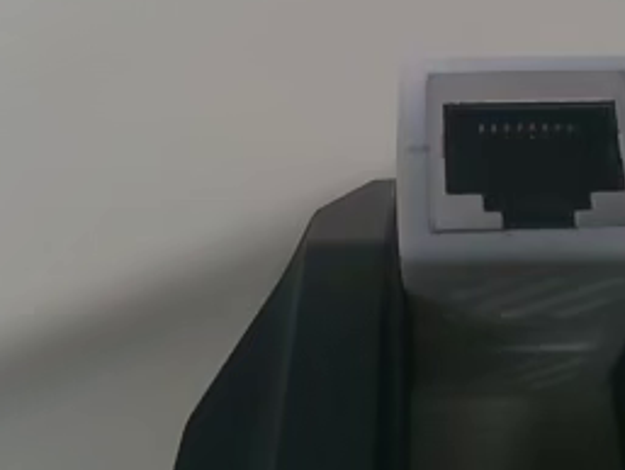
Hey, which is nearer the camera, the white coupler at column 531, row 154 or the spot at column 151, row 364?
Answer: The white coupler at column 531, row 154, by the look of it.
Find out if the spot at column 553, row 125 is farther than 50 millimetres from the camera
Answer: yes
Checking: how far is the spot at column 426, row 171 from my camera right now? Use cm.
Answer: The camera is 7.2 centimetres from the spot at column 426, row 171.
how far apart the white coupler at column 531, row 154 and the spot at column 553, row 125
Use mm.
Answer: I get 3 millimetres.
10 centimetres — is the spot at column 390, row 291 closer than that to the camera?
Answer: yes
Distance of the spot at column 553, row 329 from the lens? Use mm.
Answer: 80 millimetres.
